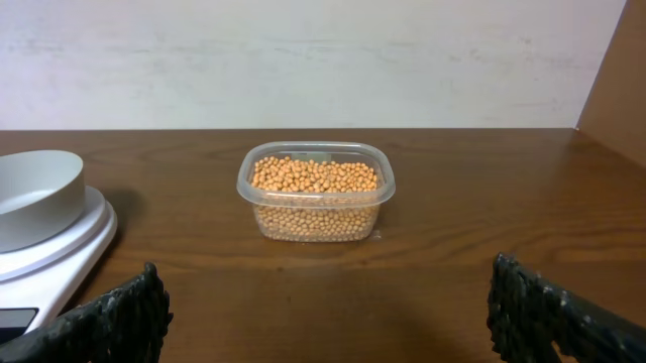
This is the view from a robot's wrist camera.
Relative to the gripper, how far over to the left or right is the bowl at (41, 174) (millimeters)? Digits only. Positive means right.

-280

Would the gripper have to move left or right to meet the scale at (45, 268)?

left

how far is the scale at (45, 268) in front of gripper along the direction its pointing
Answer in millimeters. Digits only.

146

By how much should the gripper move forward to bring its tips level with the bowl at (41, 174) (millimeters)? Digits only.

223

